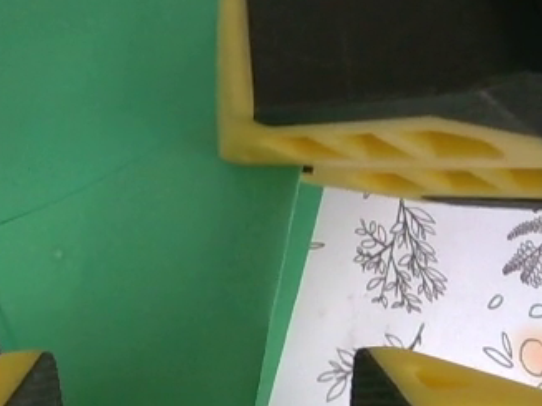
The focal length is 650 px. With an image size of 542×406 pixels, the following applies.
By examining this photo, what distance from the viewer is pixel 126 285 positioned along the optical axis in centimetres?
12.9

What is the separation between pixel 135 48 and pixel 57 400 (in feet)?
0.29

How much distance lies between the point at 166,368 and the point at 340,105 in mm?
73

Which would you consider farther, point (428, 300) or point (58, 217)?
point (428, 300)

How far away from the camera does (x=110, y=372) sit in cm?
12.5

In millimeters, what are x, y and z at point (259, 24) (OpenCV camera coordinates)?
(-2, -24, 86)

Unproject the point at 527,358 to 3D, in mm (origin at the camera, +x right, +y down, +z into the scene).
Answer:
(60, 37, 165)

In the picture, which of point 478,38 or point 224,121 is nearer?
point 478,38

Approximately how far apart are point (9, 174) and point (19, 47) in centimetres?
3.3

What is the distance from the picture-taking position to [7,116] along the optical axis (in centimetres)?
14.0

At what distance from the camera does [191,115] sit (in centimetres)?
14.5

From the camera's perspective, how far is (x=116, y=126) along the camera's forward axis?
143mm

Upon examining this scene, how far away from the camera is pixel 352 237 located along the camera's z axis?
0.532 feet

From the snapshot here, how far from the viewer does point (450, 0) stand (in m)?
0.07

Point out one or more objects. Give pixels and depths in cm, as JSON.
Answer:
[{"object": "paper plane", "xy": [73, 60], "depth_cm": 14.7}]

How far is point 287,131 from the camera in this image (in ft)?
0.29

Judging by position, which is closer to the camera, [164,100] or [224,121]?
[224,121]
